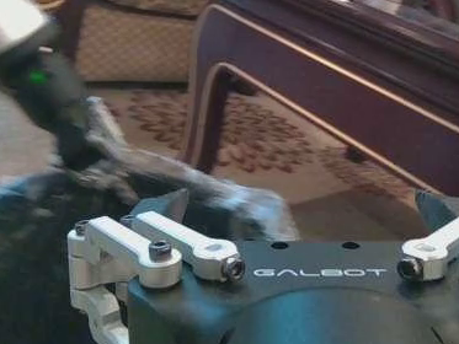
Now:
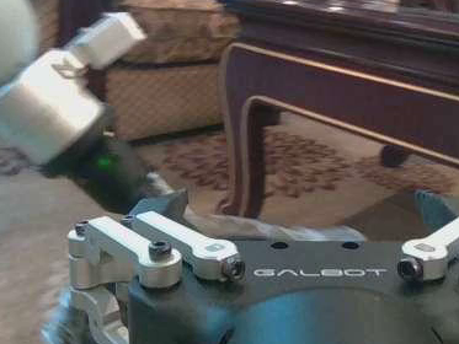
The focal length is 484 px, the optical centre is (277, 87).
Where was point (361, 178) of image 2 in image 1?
[321, 167]
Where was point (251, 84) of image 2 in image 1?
[223, 50]
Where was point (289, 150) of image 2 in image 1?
[258, 124]
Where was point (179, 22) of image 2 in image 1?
out of view
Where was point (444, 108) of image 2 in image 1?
[404, 117]
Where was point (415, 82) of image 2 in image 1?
[381, 84]
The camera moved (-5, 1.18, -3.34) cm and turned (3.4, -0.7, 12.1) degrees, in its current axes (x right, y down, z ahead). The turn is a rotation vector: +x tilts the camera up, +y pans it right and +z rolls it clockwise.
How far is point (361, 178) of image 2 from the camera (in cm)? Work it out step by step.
Match in image 1: (321, 167)
Lens distortion: small
Without the rotation = (321, 167) rotated by (-3.4, 0.7, -12.1) degrees = (346, 185)
Disparity in x = 346 - 361 = -15 px
Pixels from centre = 346 - 277 = 69 px
Depth = (focal length * move right - pixels from centre * move ahead) / disparity = (484 * (-5) - 69 * (-3.34)) / (-15) = (-2420 - (-230.46)) / (-15) = -2189.54 / (-15) = 146.0 cm
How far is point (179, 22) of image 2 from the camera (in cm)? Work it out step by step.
Match in image 1: out of view, so can't triangulate
Estimated depth: about 135.7 cm
